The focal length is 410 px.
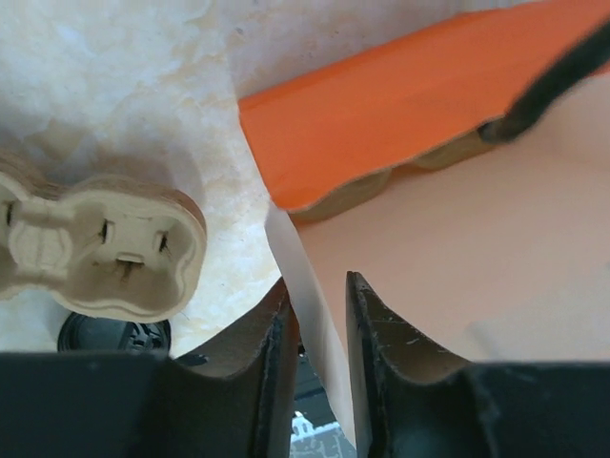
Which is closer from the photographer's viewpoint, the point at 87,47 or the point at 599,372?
the point at 599,372

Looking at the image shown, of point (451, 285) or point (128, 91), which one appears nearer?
point (451, 285)

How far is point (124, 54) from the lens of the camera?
312 millimetres

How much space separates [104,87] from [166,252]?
13.5 centimetres

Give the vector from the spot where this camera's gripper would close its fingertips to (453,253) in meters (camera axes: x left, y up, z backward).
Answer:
(-0.084, 0.005, -0.098)

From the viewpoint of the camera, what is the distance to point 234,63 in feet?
1.077

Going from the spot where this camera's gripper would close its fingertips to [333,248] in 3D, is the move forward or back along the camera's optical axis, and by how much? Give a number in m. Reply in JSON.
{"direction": "forward", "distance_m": 0.151}

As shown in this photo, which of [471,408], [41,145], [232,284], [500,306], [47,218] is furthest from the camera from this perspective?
[232,284]

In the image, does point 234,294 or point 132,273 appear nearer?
point 132,273

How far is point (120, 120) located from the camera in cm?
33.0

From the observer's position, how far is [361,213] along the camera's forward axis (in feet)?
1.097

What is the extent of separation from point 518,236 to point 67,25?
1.107 ft

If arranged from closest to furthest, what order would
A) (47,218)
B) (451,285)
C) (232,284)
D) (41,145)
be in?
(451,285)
(47,218)
(41,145)
(232,284)

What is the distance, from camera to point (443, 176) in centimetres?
34.2

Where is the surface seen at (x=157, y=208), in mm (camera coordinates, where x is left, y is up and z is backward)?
(102, 14, -291)

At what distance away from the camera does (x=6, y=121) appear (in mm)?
315

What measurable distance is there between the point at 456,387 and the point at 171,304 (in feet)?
1.046

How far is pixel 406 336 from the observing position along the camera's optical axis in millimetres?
89

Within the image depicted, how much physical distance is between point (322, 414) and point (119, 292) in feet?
0.969

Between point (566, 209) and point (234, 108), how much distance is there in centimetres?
25.4

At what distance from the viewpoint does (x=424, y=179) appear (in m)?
0.350

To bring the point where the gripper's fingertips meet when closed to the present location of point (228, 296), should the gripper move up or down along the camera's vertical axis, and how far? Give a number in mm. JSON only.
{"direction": "down", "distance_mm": 48}

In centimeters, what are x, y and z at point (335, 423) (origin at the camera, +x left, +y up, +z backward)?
(-3.9, -24.0, -50.6)

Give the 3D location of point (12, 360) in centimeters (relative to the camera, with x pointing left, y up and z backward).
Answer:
(2.4, -1.1, -3.5)

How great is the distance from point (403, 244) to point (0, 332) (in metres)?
0.368

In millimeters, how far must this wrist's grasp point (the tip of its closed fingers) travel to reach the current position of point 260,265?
262

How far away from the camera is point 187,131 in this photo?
0.342m
